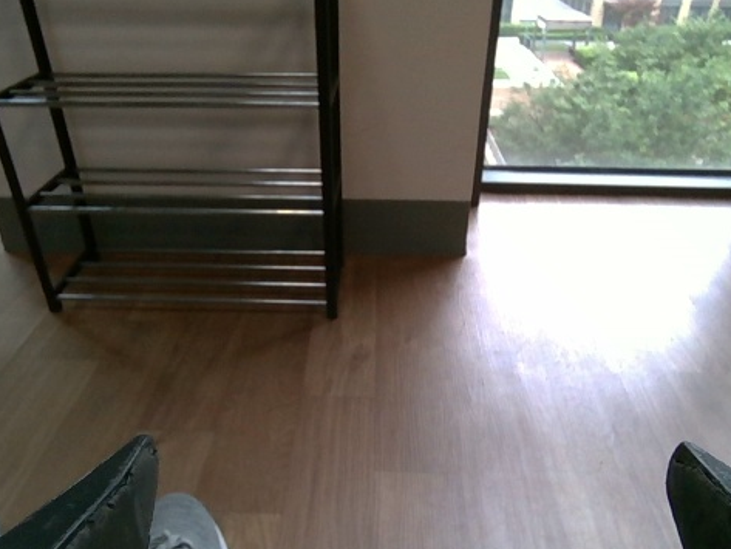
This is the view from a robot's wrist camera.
Tell me if the surface at (450,365) is farther away than the surface at (311,297).
=> No.
Distance from camera to the surface at (27,286) minus distance to the surface at (520,384): what is it? (in mm) A rough figure will do.
=> 248 mm.
Has the surface at (76,173) got more than 700 mm of space between it and the camera?
=> Yes.
Estimate the distance from the camera to the surface at (0,506). (in mm) A rough figure will do.
=> 689 mm.
Depth to the surface at (682,187), please. (in mm) A rough figure will do.
=> 1563 mm.
Find the distance between the surface at (0,506) and the surface at (682,187). (in mm) A rough figure will do.
=> 1578 mm.
